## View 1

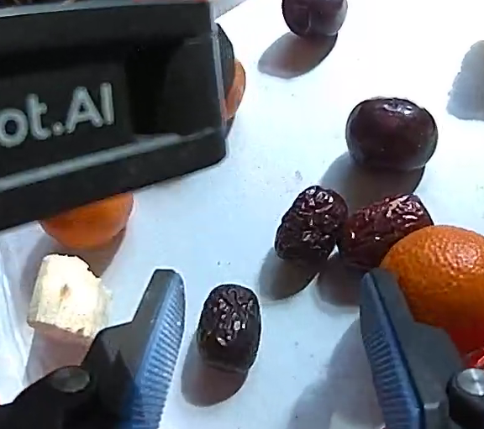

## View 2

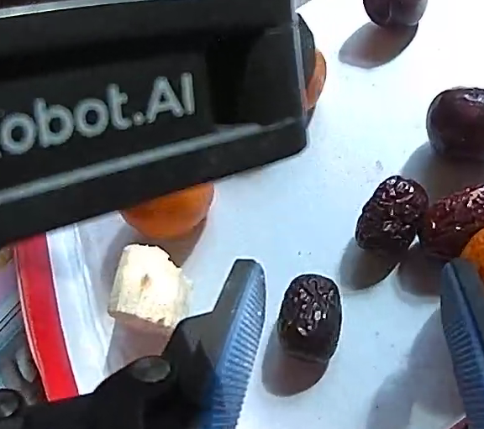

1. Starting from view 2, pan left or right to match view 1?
Right
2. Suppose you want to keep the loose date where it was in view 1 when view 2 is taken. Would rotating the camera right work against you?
No
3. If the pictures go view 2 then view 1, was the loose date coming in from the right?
Yes
